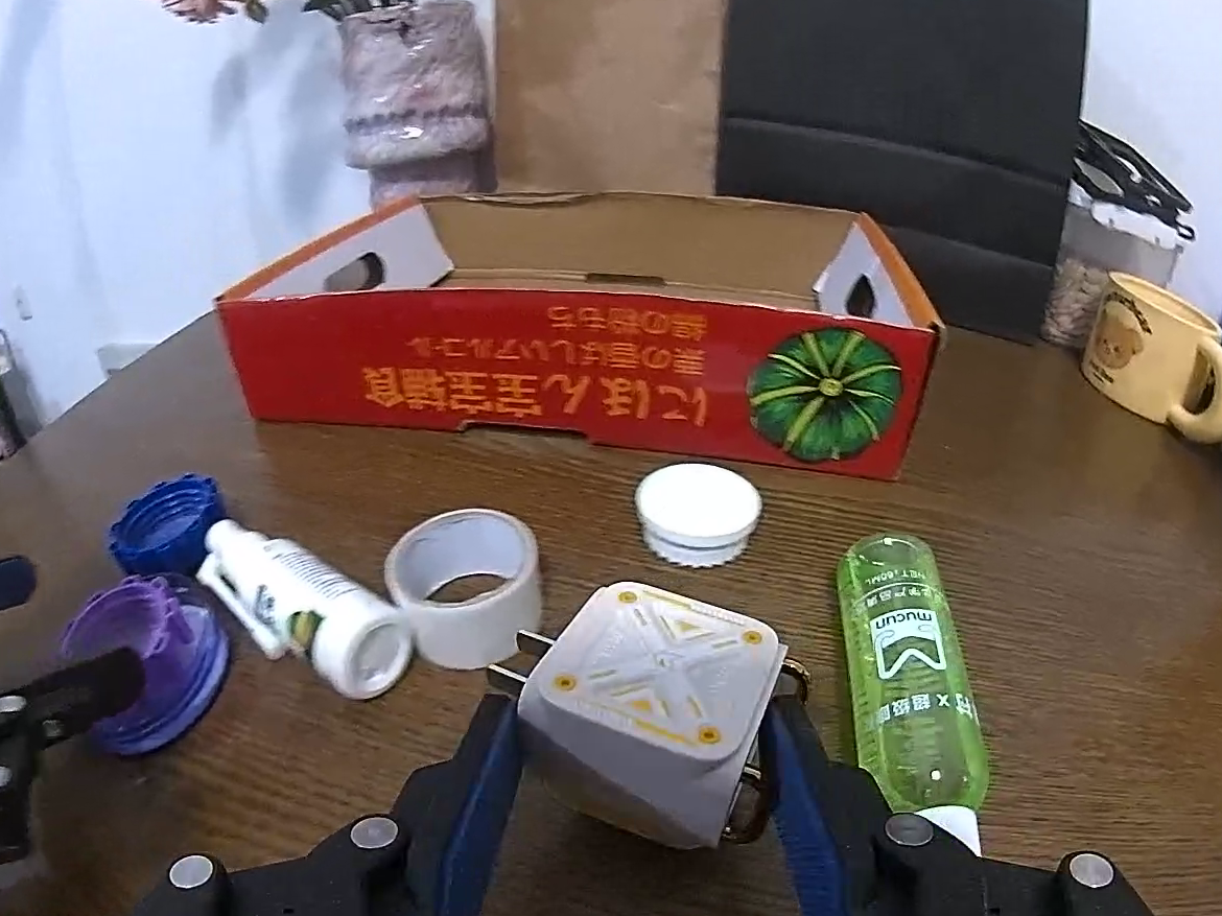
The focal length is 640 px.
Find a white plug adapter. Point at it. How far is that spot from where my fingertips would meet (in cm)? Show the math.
Where the fingertips would meet: at (646, 716), depth: about 12.9 cm
White plug adapter: at (652, 710), depth: about 10.8 cm
Forward = object depth - fingertip depth = 10.8 - 12.9 = -2.1 cm
Right of the fingertips: about 0.1 cm
Down from the fingertips: about -0.7 cm
Total distance = sqrt(forward^2 + right^2 + down^2) = sqrt((-2.1)^2 + 0.1^2 + (-0.7)^2) = 2.2 cm
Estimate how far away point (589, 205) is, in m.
0.40
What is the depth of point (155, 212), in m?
0.65
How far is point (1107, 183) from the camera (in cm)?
31.2
